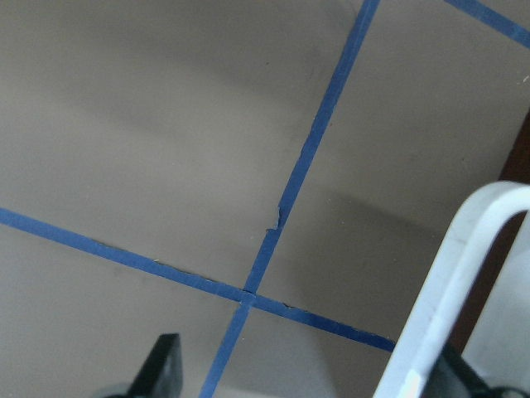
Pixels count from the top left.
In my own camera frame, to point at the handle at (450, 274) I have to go up.
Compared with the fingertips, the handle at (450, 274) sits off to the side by 0.057 metres right.
